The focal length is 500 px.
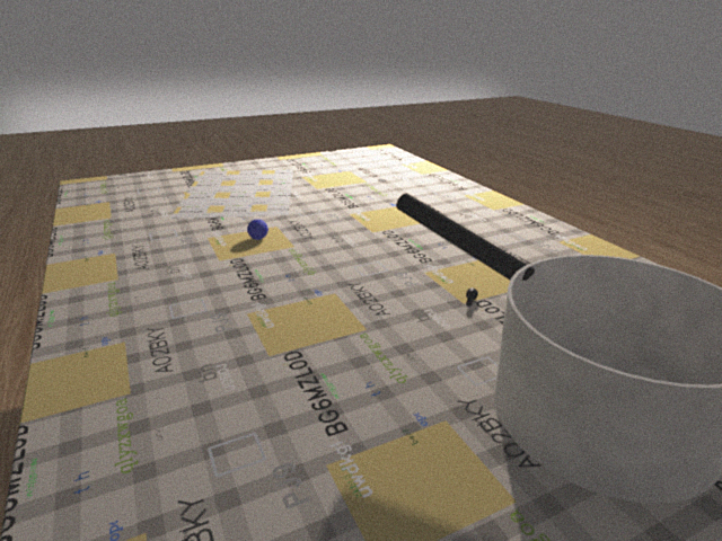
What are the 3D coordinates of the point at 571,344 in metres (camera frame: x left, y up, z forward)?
(-0.229, -0.080, 0.543)

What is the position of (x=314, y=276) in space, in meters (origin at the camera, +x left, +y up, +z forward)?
(0.066, -0.009, 0.699)

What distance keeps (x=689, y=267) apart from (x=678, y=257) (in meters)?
0.10

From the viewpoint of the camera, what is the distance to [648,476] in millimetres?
365

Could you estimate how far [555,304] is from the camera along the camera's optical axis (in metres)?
0.52

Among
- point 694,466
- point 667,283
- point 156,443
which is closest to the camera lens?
point 694,466

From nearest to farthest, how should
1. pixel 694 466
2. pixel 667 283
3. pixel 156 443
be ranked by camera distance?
pixel 694 466 < pixel 156 443 < pixel 667 283

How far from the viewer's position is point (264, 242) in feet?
2.62

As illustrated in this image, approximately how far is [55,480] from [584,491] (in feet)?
1.36

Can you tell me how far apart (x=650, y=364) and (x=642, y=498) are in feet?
0.58

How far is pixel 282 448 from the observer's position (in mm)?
424

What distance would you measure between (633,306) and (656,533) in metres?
0.22

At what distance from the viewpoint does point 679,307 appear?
1.557 ft

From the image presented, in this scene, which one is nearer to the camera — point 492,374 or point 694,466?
point 694,466

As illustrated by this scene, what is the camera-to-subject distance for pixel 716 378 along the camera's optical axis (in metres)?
0.45

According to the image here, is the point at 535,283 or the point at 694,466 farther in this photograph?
the point at 535,283

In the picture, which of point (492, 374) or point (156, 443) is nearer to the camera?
point (156, 443)

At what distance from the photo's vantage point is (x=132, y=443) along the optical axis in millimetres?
427

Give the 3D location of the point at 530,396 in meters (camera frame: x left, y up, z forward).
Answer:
(-0.136, -0.101, 0.399)

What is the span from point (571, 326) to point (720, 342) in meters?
0.13

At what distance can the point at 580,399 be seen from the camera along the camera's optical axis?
0.36 metres

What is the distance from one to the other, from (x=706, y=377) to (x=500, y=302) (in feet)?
0.77

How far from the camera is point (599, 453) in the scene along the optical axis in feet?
1.21
